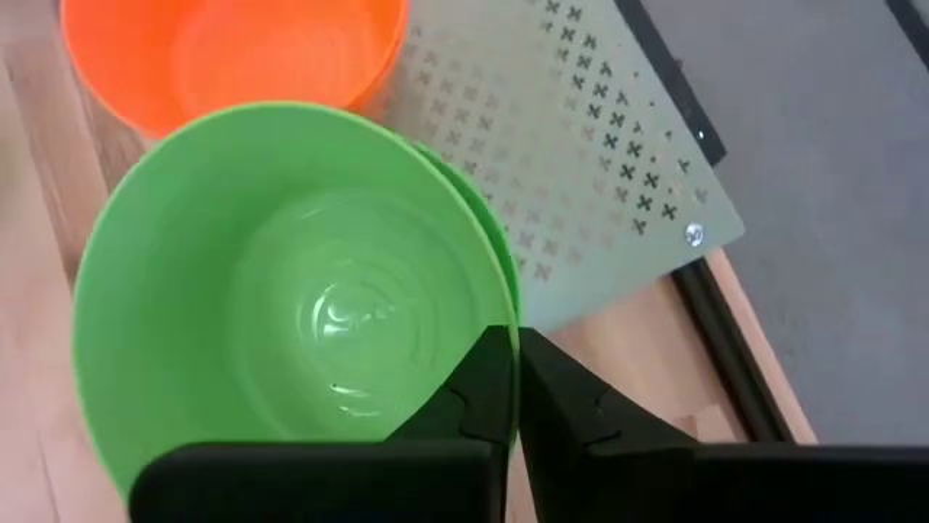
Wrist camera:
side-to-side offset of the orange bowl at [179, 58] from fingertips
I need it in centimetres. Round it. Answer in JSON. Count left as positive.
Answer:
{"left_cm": 13}
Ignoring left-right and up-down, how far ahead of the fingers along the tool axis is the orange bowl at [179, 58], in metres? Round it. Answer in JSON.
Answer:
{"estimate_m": 0.11}
